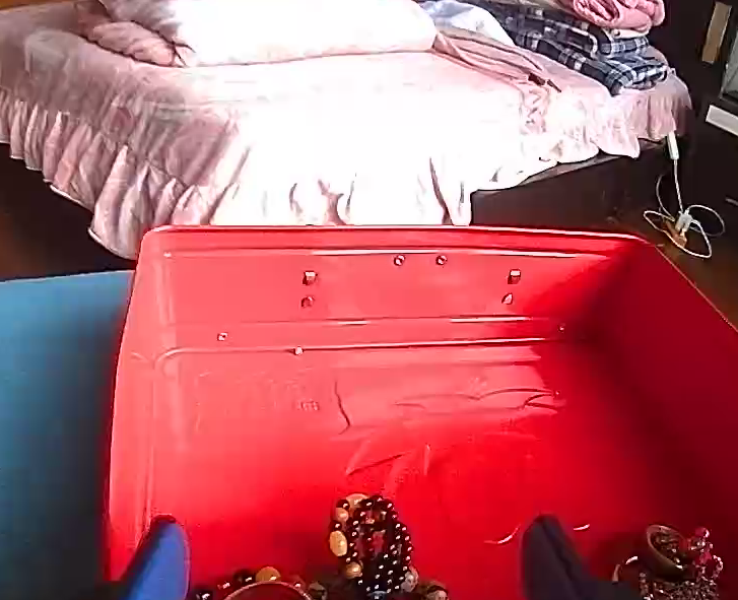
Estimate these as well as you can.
<question>What depth does the camera see point (109, 16) at?</question>
<answer>It's roughly 105.0 centimeters from the lens.</answer>
<question>Determine whether point (324, 319) or point (27, 210) is closer to the camera.</question>
<answer>Point (324, 319), it seems.</answer>
<question>what is distance of point (731, 28) to the camera</question>
<answer>The camera is 186.8 centimeters from point (731, 28).</answer>
<question>Compute the depth of point (166, 369) in camera coordinates.</question>
<answer>26.5 centimeters.</answer>
<question>Estimate depth: point (352, 73).</question>
<answer>Approximately 104.7 centimeters.</answer>
<question>how far point (324, 319) from point (352, 73)</question>
<answer>Straight line: 85.9 centimeters.</answer>
<question>Could you estimate how far point (372, 263) is from the camera?</question>
<answer>28.1 centimeters, roughly.</answer>
